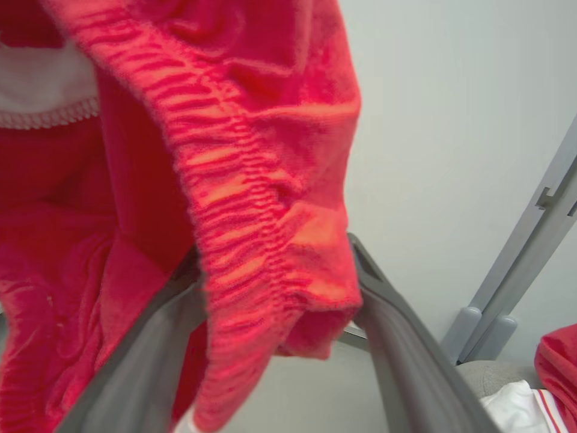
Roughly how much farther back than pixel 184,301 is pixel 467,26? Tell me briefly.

39.0cm more distance.

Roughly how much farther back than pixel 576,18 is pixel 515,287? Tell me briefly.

16.4cm more distance.

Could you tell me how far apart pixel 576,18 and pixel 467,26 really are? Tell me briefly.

They're about 14.3cm apart.

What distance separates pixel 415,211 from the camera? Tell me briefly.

It's roughly 59.5cm from the lens.

